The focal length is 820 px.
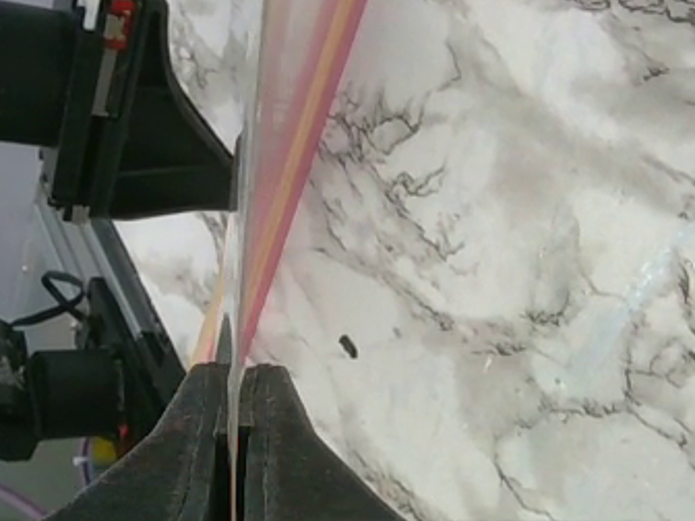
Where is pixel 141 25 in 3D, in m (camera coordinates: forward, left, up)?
(0.307, 0.079, 0.090)

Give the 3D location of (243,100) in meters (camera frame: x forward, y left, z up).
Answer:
(0.452, 0.059, 0.089)

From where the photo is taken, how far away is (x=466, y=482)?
305mm

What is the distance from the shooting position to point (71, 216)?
32.6 centimetres

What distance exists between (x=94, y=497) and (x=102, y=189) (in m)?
0.274

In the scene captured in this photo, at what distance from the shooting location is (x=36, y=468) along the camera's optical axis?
721 mm

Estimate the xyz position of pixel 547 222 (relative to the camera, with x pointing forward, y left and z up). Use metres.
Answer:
(0.280, -0.067, 0.013)

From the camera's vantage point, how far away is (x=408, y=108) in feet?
1.113

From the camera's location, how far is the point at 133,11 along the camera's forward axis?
0.985ft

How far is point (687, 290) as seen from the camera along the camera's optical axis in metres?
0.239

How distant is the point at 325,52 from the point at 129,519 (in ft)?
1.056

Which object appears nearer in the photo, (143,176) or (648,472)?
(648,472)

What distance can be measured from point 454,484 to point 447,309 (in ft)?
0.219

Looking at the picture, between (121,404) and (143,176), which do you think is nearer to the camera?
(143,176)

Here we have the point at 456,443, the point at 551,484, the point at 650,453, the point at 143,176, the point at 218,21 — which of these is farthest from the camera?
the point at 218,21

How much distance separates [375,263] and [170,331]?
0.707 ft

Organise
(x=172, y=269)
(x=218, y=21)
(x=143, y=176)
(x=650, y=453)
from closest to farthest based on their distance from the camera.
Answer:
(x=650, y=453) < (x=143, y=176) < (x=218, y=21) < (x=172, y=269)

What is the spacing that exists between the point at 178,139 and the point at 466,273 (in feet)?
0.457

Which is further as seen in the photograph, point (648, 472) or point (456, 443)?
point (456, 443)

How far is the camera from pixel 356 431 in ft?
1.179

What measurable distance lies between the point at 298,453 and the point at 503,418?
20.6 centimetres

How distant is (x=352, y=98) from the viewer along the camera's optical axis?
0.370 meters

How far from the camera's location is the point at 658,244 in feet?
0.810
